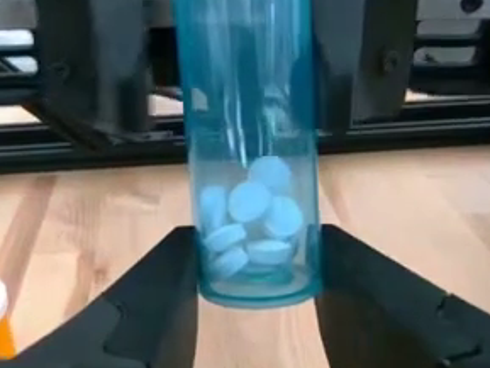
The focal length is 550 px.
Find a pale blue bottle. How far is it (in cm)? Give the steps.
Location: (245, 114)
Opposite edges: (184, 112), (314, 108)
Size in the image = √((314 - 184)² + (112 - 108)²) = 130 px
Real size ≈ 2.2 cm
Depth = focal length × real size / size in the image = 550 × 2.2 / 130 = 9.3 cm
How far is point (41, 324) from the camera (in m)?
0.34
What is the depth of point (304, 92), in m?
0.09
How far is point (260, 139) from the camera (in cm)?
9.0
